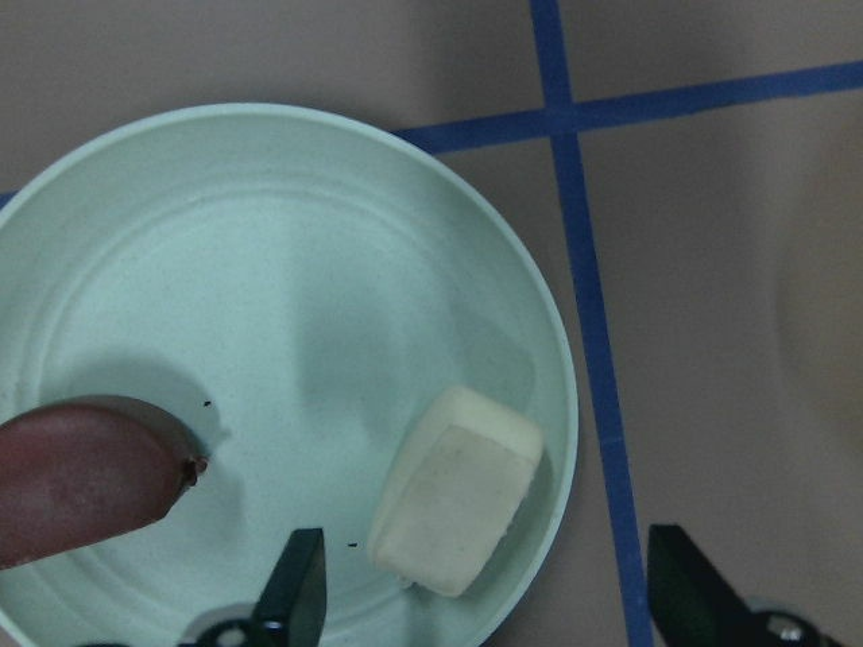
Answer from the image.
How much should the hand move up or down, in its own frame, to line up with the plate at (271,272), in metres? up: 0.070
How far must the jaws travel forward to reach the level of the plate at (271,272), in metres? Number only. 0.056
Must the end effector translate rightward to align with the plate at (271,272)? no
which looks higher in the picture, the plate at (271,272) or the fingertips the plate at (271,272)
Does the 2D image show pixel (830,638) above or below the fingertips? below
